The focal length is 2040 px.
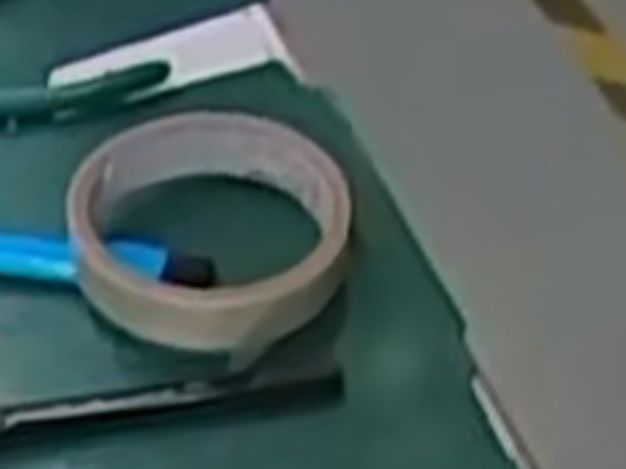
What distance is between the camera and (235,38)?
73.2cm

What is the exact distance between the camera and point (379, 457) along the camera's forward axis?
58.2 cm

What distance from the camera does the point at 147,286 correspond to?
614 mm

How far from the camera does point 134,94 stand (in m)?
0.70

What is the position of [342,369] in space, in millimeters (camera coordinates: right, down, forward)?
(9, 40, 607)

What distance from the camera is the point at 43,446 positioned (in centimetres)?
58.9

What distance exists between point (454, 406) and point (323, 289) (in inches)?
2.16

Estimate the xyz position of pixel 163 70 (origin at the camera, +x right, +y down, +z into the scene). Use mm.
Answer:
(-52, -57, 711)

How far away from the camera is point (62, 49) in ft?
2.37

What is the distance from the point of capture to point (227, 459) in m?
0.58

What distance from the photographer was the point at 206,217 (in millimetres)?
651

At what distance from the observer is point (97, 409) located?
593 millimetres

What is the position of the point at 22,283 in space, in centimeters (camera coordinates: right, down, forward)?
(-9.1, 1.5, 64.0)
